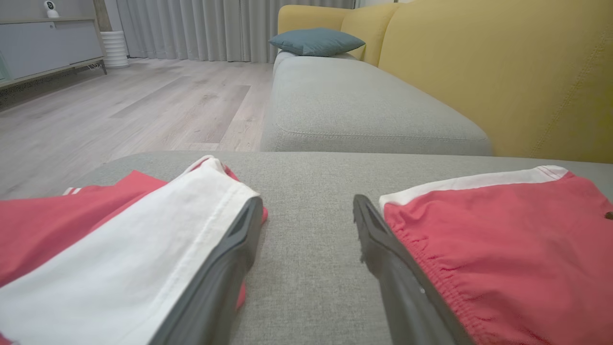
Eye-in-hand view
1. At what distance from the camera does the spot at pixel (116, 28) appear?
approx. 278.9 centimeters
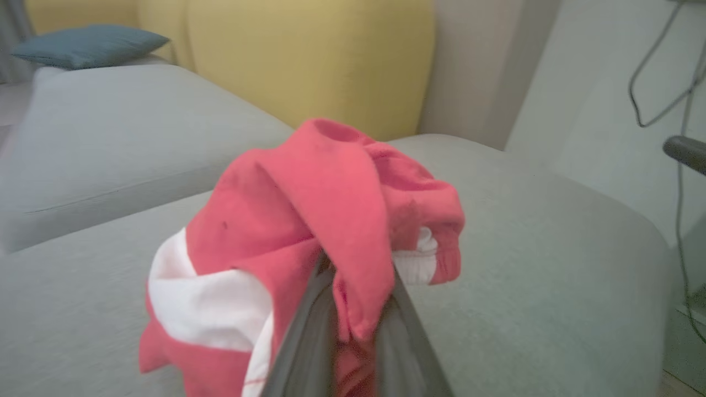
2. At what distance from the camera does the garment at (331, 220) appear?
approx. 8.3 centimeters
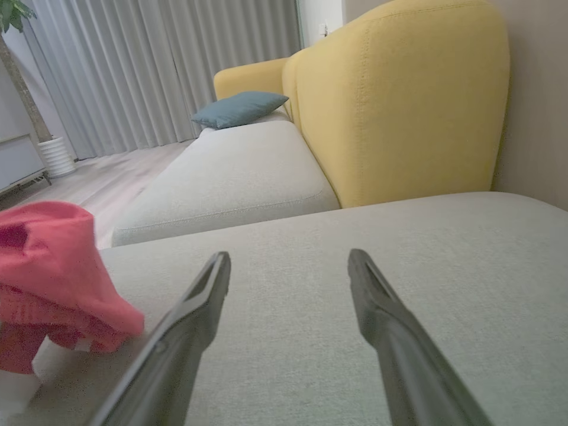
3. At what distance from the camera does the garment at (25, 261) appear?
approx. 17.1 centimeters
